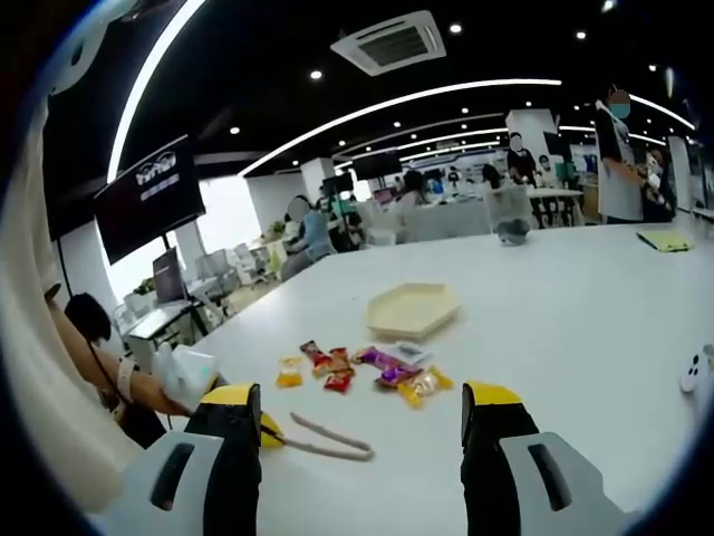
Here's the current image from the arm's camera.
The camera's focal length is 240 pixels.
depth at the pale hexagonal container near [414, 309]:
53.1 centimeters
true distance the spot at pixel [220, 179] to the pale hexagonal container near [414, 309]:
565.9 centimeters
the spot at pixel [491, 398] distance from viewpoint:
7.3 centimeters
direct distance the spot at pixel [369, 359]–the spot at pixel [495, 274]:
44.3 centimeters
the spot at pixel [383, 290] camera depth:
70.4 centimeters
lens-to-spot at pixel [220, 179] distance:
442.6 centimeters
